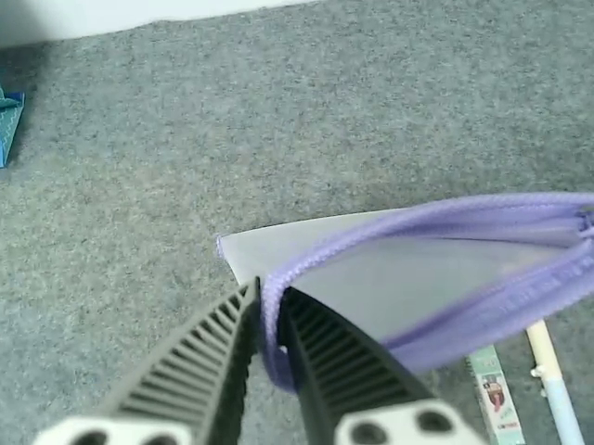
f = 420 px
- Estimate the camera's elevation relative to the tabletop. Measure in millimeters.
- 302 millimeters
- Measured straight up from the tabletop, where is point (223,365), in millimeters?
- 209 millimeters
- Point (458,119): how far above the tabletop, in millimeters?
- 0 millimeters
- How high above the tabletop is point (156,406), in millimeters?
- 218 millimeters
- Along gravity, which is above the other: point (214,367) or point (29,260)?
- Point (214,367)
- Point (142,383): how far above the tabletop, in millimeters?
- 214 millimeters
